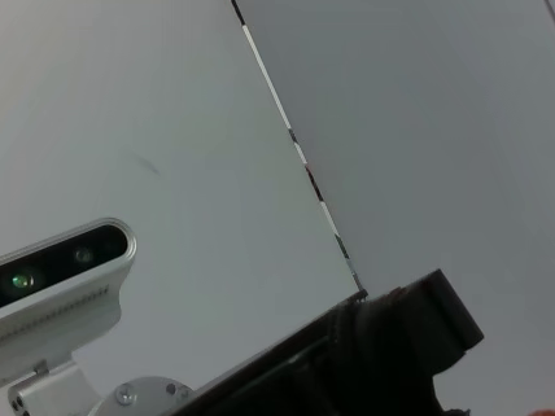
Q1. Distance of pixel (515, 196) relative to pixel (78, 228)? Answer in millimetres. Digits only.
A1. 484

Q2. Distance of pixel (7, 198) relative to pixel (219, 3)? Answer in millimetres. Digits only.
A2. 338

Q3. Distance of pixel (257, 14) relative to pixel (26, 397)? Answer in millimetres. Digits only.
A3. 697

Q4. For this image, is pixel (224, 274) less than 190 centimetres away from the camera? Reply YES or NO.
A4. YES.

